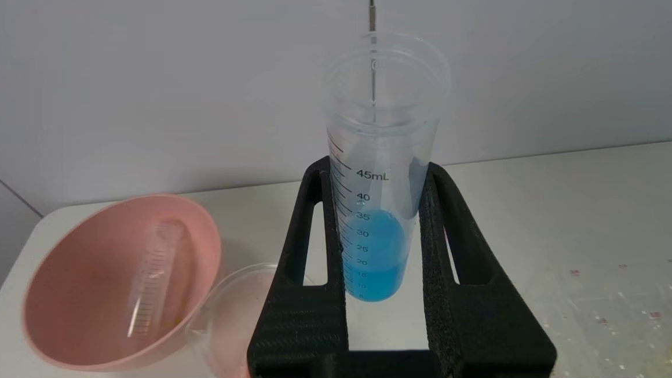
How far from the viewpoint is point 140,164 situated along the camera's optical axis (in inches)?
15.93

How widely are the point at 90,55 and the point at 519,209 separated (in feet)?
1.398

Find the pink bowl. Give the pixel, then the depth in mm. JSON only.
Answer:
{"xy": [65, 301], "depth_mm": 313}

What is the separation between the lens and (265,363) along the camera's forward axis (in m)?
0.068

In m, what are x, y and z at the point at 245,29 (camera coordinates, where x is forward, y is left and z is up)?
(0.299, 0.073, 0.128)

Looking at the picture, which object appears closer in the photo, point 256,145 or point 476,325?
point 476,325

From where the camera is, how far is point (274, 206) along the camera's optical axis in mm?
423

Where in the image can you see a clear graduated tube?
(152,281)

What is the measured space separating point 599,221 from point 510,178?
0.096 meters

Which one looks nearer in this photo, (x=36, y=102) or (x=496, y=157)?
(x=36, y=102)

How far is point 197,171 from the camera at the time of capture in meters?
0.419

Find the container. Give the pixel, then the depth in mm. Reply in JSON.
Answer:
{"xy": [233, 310], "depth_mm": 353}

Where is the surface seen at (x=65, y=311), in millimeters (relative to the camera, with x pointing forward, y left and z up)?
(309, 220, -100)

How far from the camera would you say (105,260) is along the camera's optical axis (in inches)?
13.81

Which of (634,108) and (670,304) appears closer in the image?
(670,304)

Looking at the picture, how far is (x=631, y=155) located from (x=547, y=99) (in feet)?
0.483

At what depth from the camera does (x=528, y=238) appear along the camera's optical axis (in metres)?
0.369

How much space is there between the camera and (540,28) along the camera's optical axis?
0.313m

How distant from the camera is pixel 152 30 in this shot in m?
0.294

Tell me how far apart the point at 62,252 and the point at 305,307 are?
13.15 inches
